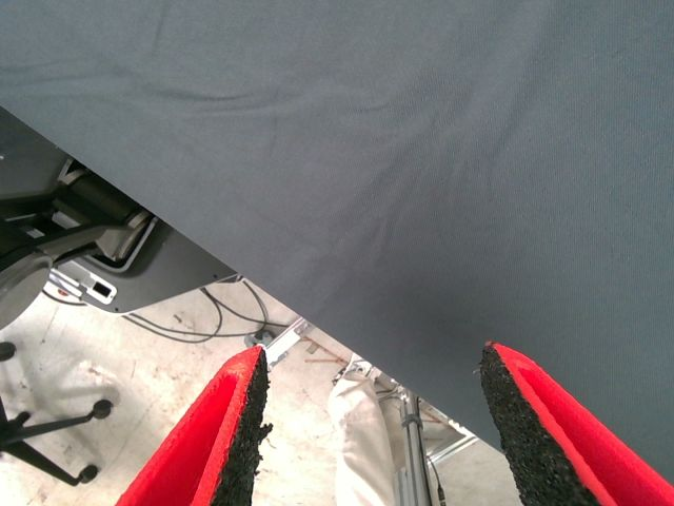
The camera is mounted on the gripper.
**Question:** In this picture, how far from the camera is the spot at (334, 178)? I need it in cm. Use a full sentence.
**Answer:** The depth of the spot at (334, 178) is 24.2 cm.

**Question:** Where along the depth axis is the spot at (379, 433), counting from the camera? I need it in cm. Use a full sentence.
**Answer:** Measured from the camera, the spot at (379, 433) is 117.6 cm away.

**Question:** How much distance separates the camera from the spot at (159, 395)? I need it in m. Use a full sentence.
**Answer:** The estimated depth of the spot at (159, 395) from the camera is 1.575 m.

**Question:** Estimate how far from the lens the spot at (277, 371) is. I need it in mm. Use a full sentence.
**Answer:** Seen from the camera, the spot at (277, 371) lies at a depth of 1461 mm.

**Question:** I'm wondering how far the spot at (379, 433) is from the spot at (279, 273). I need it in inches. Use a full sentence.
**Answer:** The spot at (279, 273) and the spot at (379, 433) sit about 41.1 in from each other.

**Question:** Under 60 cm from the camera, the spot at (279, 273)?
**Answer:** Yes.

